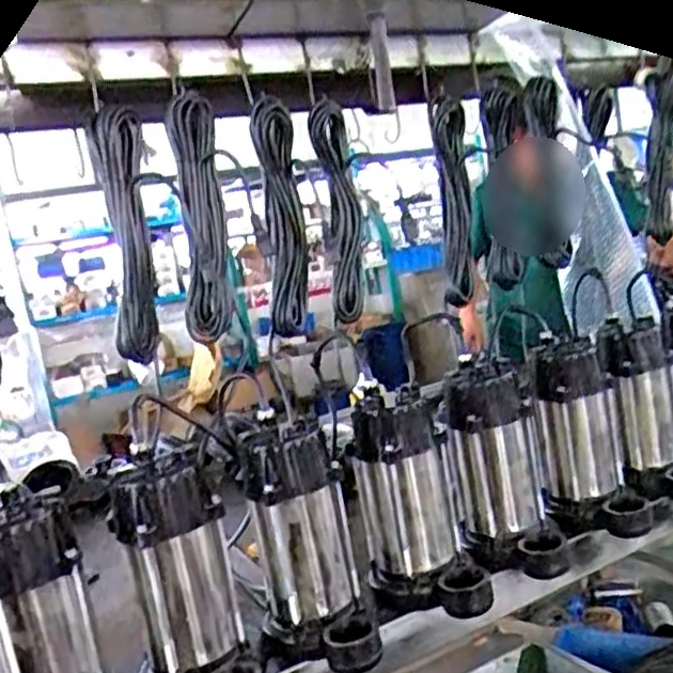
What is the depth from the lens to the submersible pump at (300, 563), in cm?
76.3
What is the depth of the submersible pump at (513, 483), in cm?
91.8
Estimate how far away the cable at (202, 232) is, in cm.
108.5
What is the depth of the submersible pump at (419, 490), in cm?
82.8
